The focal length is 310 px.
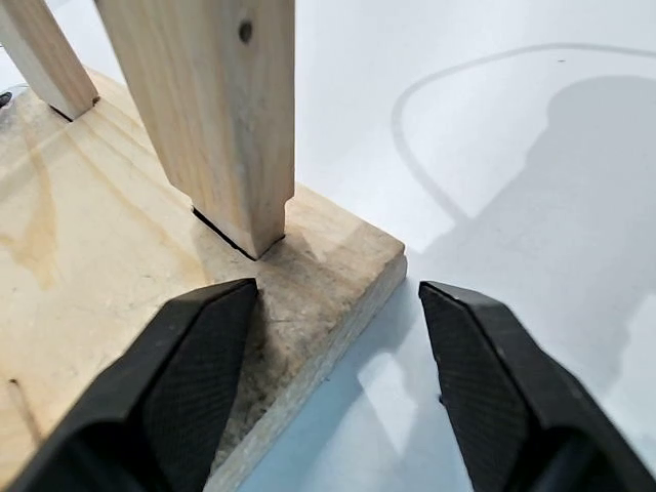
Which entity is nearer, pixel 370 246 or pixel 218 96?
pixel 218 96

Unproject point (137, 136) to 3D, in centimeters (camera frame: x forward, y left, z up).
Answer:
(15.2, 9.6, 6.4)

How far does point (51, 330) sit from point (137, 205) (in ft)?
0.178

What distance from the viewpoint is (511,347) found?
59 mm

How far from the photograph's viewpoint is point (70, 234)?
4.87 inches

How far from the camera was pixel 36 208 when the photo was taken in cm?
13.5

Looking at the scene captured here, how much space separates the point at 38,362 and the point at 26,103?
183 mm

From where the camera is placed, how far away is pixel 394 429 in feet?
0.314

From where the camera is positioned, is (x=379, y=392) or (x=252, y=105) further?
(x=379, y=392)

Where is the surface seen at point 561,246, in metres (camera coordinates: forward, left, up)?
(0.122, -0.089, 0.009)

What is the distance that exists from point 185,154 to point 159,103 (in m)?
0.013

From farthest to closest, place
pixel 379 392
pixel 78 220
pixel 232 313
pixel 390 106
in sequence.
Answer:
1. pixel 390 106
2. pixel 78 220
3. pixel 379 392
4. pixel 232 313

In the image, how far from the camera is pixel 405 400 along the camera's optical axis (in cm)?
10.0

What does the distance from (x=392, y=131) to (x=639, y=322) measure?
0.135 metres

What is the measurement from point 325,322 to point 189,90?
6.6cm

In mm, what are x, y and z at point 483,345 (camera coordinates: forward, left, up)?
(61, -29, -15)

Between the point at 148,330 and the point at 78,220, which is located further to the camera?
the point at 78,220

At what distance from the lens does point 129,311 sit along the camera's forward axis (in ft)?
0.330

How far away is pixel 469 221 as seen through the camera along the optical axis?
5.27 inches

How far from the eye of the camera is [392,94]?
187mm

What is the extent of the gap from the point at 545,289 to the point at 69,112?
9.59 inches

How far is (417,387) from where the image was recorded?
10.1 cm

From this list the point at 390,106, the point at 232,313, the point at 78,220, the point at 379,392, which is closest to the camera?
the point at 232,313
